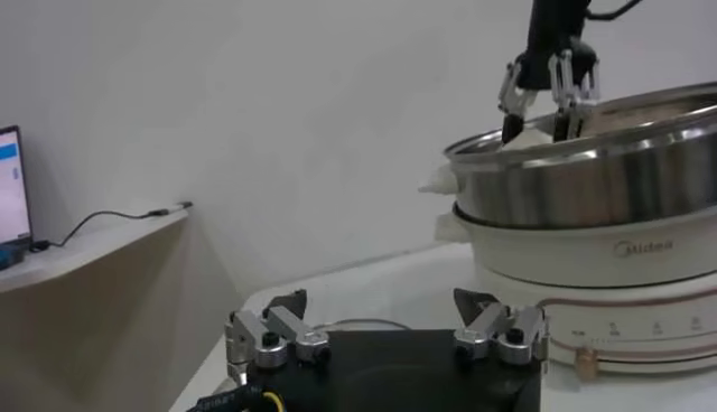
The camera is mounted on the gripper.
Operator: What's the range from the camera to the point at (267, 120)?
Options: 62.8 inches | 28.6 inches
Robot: 28.6 inches
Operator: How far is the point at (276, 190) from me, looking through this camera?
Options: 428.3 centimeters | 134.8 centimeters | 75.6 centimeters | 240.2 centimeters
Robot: 75.6 centimeters
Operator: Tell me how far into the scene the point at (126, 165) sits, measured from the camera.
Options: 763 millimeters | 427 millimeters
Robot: 763 millimeters
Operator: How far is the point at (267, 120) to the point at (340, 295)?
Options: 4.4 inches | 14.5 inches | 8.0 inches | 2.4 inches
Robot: 14.5 inches
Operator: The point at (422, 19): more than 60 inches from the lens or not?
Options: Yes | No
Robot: No
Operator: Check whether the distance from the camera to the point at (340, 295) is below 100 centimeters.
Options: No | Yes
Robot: Yes
